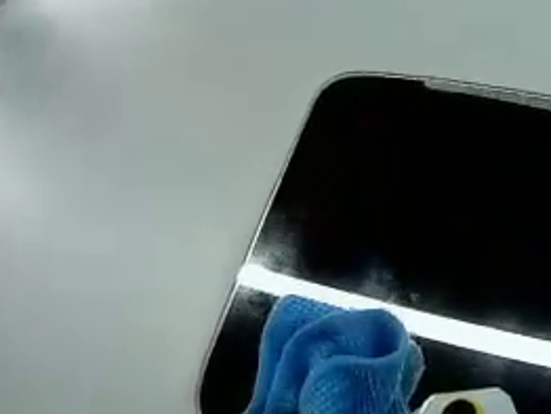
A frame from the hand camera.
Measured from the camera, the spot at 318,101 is nineteen centimetres away.
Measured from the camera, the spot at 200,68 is twenty-five centimetres away.
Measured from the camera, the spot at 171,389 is sixteen centimetres away.
